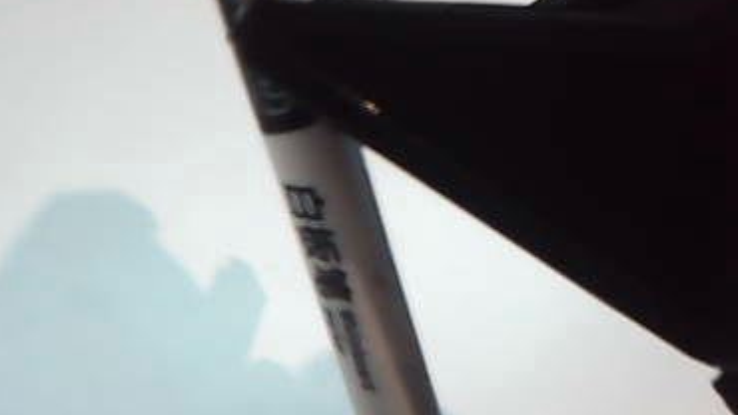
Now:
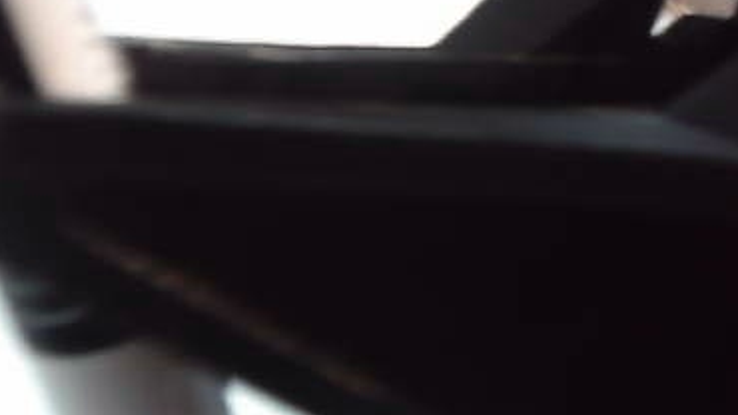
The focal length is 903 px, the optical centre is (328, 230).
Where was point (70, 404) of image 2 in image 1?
moved
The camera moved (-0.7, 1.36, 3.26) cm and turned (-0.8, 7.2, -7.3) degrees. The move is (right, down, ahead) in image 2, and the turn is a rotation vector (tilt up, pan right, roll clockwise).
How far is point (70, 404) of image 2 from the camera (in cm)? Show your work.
Match in image 1: it moved, so can't triangulate
Depth: about 6.8 cm
